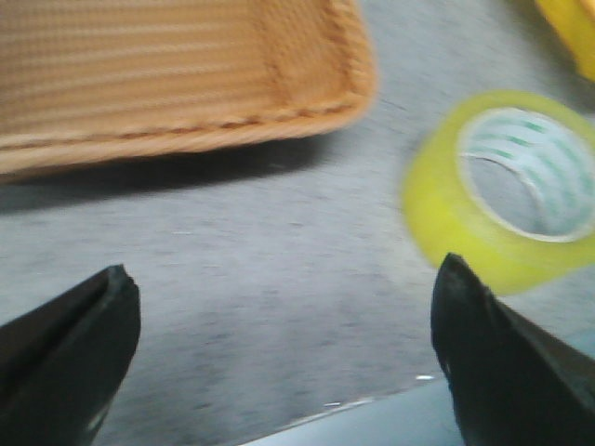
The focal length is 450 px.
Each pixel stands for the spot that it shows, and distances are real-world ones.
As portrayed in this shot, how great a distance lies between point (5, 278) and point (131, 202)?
6.8cm

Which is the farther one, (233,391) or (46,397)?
(233,391)

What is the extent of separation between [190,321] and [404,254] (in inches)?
4.84

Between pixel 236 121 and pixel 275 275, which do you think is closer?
pixel 236 121

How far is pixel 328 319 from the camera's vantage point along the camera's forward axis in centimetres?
23.7

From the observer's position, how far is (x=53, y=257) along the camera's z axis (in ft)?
0.754

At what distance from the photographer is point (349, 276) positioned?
0.819ft

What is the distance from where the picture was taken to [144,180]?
0.256 m

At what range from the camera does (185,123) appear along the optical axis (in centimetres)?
20.0

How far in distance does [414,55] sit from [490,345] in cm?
28.9

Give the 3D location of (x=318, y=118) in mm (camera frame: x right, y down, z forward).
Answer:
(9, -40, 215)

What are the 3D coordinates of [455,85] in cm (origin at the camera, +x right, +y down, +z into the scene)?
(11.2, -8.3, 32.7)

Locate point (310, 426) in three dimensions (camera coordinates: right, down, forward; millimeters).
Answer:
(5, 104, 213)

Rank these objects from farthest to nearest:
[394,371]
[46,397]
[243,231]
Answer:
[243,231]
[394,371]
[46,397]

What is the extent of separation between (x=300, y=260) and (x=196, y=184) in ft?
0.242

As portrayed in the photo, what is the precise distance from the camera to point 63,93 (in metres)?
0.264

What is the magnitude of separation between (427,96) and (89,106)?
217mm

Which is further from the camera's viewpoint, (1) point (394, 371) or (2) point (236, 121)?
(1) point (394, 371)

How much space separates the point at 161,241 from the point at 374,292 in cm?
11.7

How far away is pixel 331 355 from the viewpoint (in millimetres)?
229

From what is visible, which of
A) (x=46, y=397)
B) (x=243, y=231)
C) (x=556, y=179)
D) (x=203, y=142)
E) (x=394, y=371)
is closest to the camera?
(x=46, y=397)

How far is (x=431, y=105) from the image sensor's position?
0.316m

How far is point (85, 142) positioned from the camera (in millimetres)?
188
